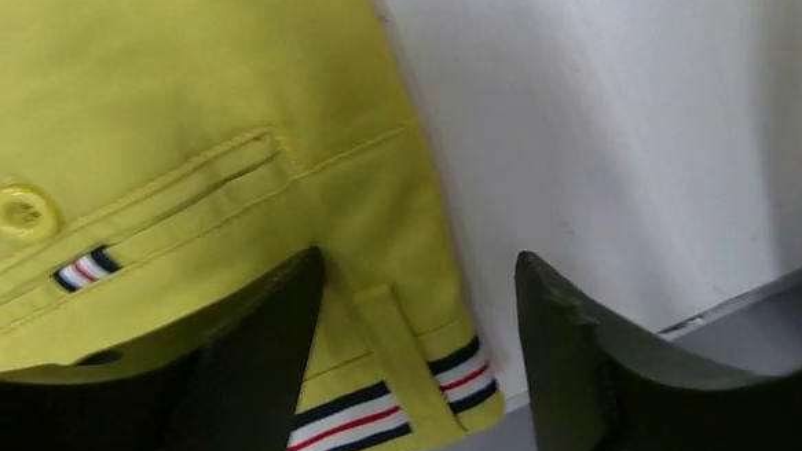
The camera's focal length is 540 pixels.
Which side edge of the frame is the striped lining strip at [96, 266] farthest from: left or right? right
Answer false or true: in the wrist camera view, the gripper is to the left of the striped lining strip. false
